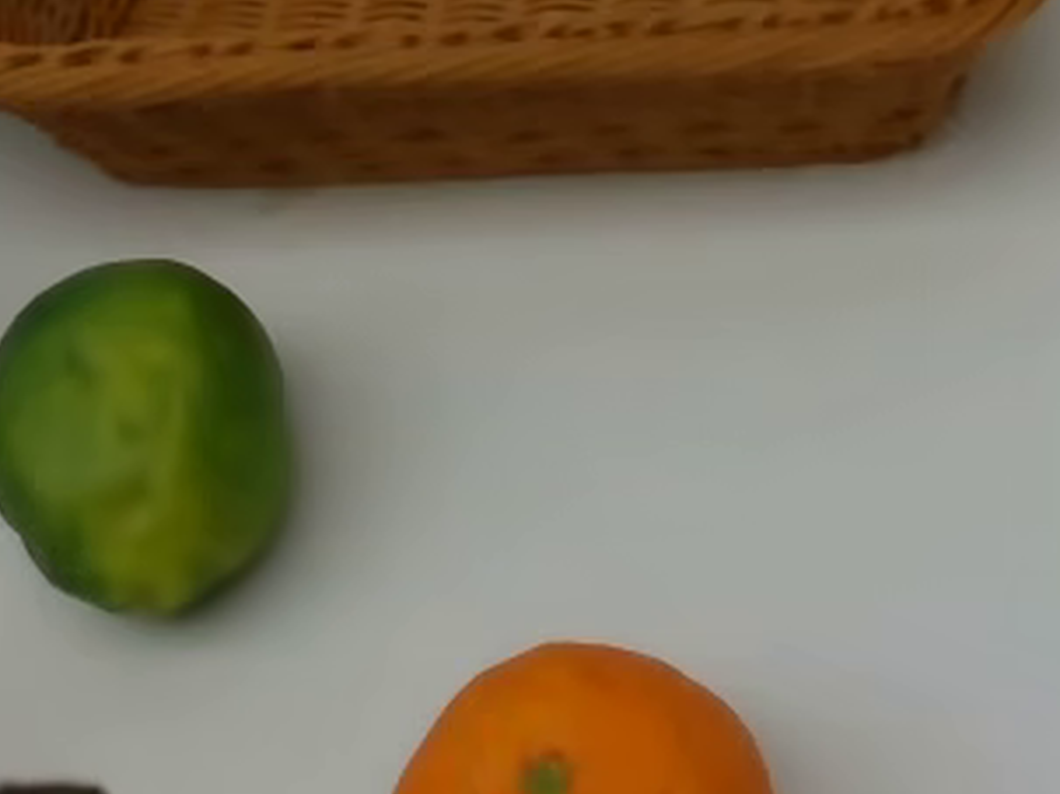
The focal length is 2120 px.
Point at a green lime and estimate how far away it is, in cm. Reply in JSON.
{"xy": [138, 410], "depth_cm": 43.9}
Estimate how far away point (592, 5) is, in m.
0.615
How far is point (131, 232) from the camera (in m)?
0.564
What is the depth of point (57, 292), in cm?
46.0
